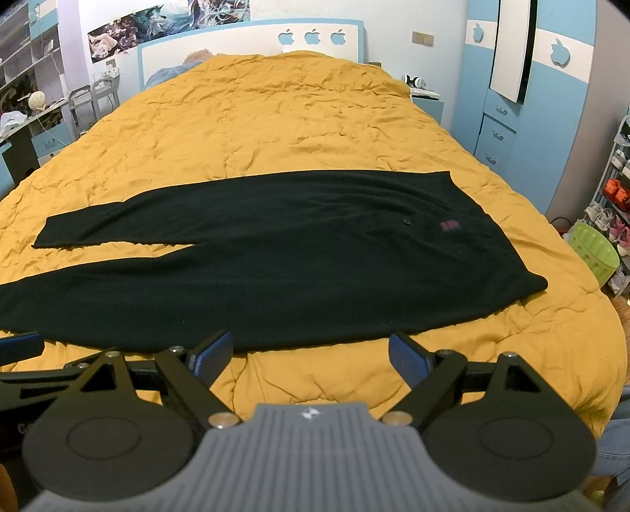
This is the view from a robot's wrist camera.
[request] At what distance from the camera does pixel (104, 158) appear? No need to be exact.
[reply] 75 cm
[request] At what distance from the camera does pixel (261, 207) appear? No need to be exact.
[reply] 55 cm
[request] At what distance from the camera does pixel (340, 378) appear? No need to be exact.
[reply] 32 cm
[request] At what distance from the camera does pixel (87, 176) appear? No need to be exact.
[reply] 66 cm
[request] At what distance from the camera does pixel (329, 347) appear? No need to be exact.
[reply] 35 cm
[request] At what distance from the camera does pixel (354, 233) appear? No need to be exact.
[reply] 49 cm
